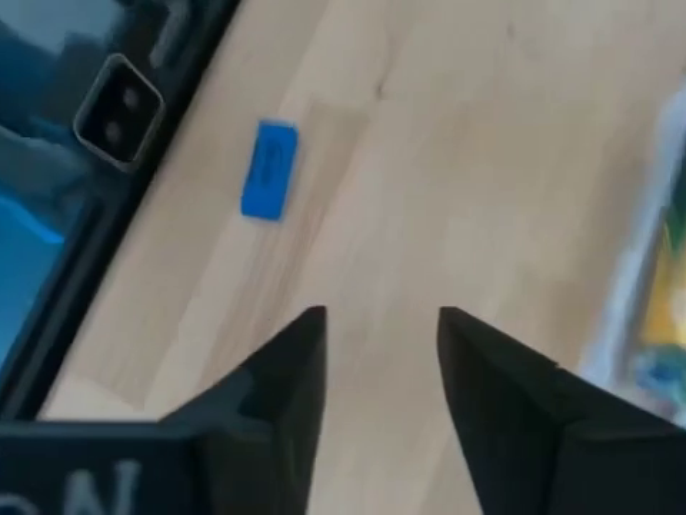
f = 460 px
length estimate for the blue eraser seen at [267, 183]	5 centimeters
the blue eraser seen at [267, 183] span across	2 centimeters
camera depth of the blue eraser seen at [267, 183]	24 centimeters
